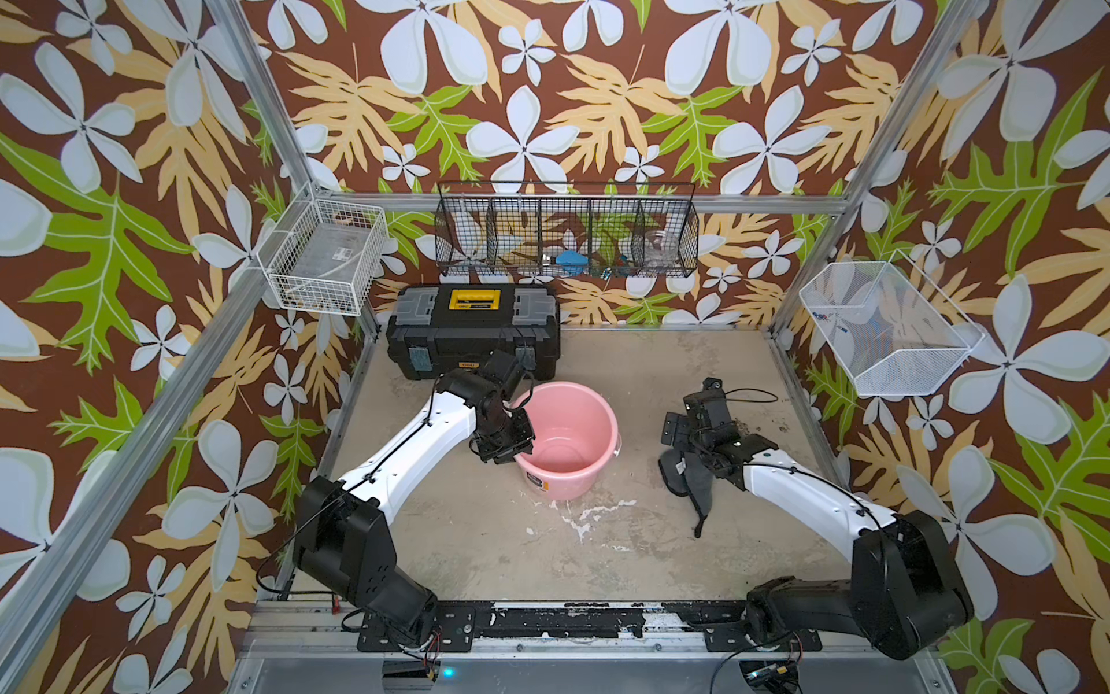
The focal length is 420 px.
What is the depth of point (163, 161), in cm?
59.2
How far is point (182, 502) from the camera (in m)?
0.616
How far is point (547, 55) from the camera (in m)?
0.745
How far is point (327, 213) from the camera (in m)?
0.940
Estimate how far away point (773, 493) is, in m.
0.572
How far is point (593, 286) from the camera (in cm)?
117.0
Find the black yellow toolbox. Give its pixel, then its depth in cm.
(439, 332), 98.3 cm
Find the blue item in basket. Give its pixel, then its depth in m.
(573, 262), 0.962 m
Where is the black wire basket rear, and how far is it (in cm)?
(541, 226), 99.0 cm
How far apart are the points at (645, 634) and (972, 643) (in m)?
0.512
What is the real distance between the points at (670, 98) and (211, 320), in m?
0.886
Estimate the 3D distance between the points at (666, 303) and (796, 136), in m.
0.483
